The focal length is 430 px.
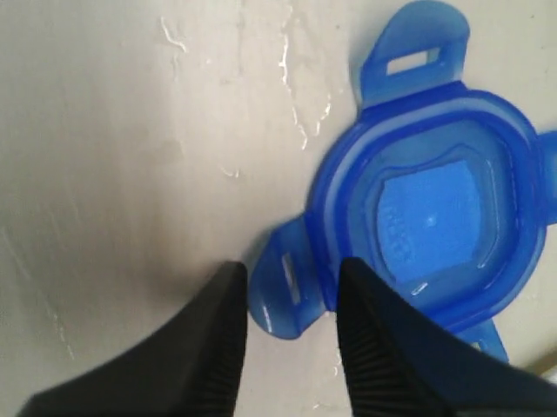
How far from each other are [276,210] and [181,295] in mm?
37

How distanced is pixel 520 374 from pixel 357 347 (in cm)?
3.9

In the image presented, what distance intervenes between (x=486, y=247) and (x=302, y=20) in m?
0.099

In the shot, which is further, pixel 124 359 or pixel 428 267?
pixel 428 267

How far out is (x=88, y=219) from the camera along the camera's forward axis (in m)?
0.112

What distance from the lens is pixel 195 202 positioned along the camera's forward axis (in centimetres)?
11.9

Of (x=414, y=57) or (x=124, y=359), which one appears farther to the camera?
(x=414, y=57)

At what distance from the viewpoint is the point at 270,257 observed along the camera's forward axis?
0.129m

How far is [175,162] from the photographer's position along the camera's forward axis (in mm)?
115

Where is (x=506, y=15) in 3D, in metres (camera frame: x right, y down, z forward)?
(0.072, -0.057, 0.137)

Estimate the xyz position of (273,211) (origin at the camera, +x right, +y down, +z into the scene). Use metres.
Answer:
(-0.001, 0.005, 0.127)

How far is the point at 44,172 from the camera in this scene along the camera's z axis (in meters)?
0.106

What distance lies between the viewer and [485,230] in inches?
5.89

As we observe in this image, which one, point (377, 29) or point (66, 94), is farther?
point (377, 29)

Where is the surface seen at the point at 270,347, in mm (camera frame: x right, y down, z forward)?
(-2, 49, 137)

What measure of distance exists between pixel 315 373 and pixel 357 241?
48mm

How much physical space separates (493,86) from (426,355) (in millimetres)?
106

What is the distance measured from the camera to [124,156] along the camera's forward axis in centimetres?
11.1

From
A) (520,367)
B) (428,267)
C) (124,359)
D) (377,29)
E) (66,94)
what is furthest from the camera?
(520,367)

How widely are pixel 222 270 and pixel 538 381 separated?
0.069 metres

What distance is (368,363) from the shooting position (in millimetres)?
87

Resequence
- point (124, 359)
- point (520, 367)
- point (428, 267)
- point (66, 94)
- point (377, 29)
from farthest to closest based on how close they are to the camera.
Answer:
point (520, 367), point (428, 267), point (377, 29), point (66, 94), point (124, 359)

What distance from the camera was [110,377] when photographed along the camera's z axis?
61 mm
